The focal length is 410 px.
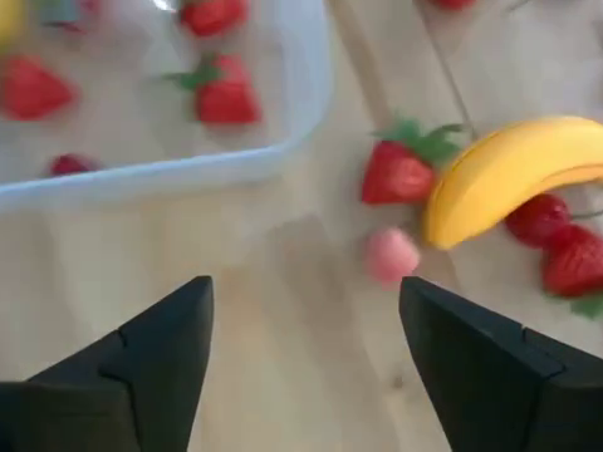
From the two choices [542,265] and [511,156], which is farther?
[542,265]

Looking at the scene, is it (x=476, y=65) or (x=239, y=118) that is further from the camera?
(x=476, y=65)

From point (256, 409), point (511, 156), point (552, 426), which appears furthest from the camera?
point (256, 409)

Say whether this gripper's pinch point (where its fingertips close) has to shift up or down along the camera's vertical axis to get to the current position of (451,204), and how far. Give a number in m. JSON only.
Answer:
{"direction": "up", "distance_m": 0.028}

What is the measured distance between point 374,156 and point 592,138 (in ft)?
0.309

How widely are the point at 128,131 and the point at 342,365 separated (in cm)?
16.5

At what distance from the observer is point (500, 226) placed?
0.210 metres

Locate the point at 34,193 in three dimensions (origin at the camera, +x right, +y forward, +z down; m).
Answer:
(-0.144, 0.212, -0.017)

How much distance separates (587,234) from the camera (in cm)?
19.1

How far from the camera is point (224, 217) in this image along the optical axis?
0.211 m

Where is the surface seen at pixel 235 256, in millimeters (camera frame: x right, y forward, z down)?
(-34, 209, 16)

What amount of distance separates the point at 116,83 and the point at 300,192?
0.116m

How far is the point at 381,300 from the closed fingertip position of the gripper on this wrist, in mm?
106

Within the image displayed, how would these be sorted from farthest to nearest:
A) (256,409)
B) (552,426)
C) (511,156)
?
(256,409)
(511,156)
(552,426)

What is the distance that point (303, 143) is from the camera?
0.213 m

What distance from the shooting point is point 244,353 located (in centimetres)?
20.6

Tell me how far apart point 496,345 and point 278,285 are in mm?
145

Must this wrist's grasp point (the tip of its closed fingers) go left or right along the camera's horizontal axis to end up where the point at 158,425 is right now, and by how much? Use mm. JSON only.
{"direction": "left", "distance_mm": 28}

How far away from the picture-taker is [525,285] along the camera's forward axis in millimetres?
208

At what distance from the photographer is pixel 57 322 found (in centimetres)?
20.7

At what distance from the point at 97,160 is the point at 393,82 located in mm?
162

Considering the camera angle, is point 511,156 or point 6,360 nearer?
point 511,156

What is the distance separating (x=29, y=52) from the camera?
0.712 ft

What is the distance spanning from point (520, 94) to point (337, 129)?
0.314ft

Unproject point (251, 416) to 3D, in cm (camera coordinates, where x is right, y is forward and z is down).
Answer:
(-2.5, 20.4, 9.6)

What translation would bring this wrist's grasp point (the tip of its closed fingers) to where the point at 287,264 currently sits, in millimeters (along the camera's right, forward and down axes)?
(-13, 100, 1)

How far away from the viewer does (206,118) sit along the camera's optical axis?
0.188m
